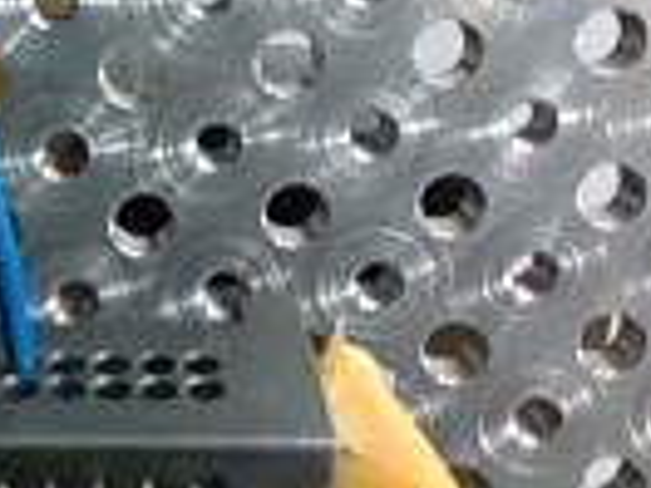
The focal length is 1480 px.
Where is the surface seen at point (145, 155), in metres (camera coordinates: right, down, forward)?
(-0.023, -0.012, 0.193)

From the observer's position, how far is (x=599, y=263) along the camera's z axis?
0.671ft

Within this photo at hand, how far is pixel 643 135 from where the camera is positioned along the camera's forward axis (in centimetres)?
20.1

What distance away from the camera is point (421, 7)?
0.193 m

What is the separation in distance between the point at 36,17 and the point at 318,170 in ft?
0.137

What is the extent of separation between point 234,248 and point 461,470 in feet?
0.148

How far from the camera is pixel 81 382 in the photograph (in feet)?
0.373

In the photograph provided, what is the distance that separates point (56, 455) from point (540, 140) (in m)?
0.108

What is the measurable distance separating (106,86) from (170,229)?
0.021 meters

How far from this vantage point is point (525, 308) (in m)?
0.205

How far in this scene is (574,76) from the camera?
0.198 metres

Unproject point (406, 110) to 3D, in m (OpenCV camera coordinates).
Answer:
(0.010, -0.017, 0.196)

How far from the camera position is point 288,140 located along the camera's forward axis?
195 mm

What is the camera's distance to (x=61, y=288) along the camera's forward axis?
0.646ft

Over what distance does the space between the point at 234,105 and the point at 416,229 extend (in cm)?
2.9

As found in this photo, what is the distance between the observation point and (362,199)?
19.8 centimetres

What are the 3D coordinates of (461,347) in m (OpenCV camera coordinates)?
(0.018, 0.014, 0.208)
